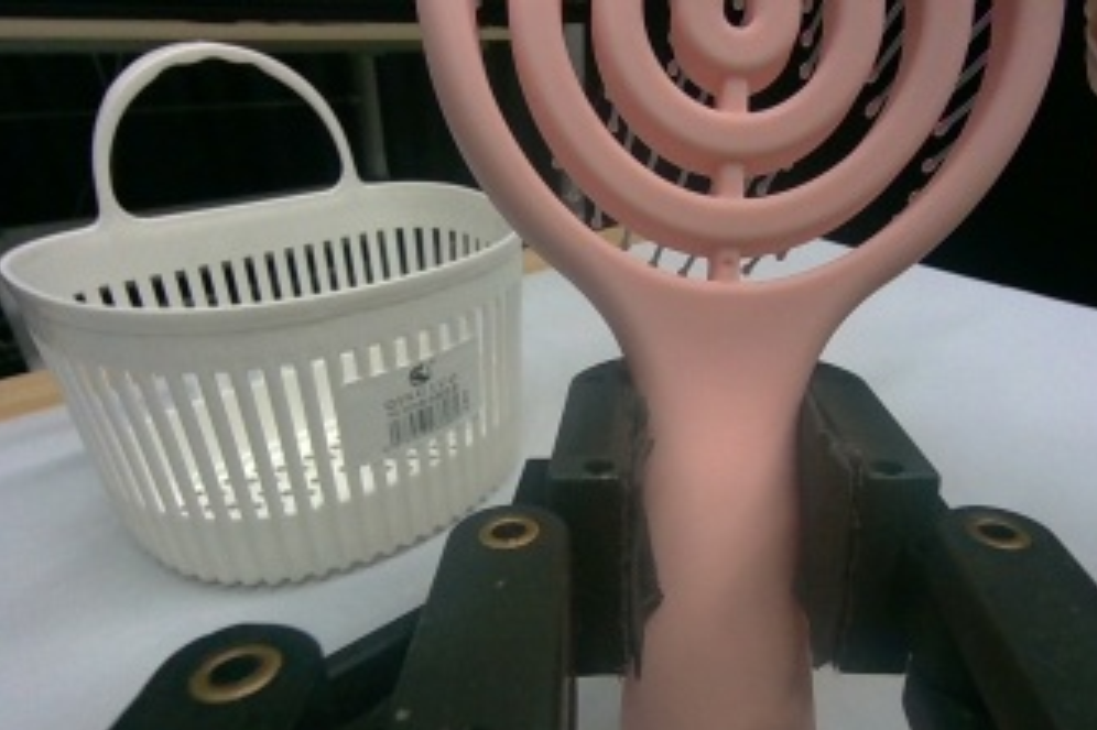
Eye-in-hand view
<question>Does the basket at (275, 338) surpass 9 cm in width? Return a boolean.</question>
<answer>True</answer>
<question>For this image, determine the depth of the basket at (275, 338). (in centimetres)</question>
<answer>About 19.1 cm</answer>
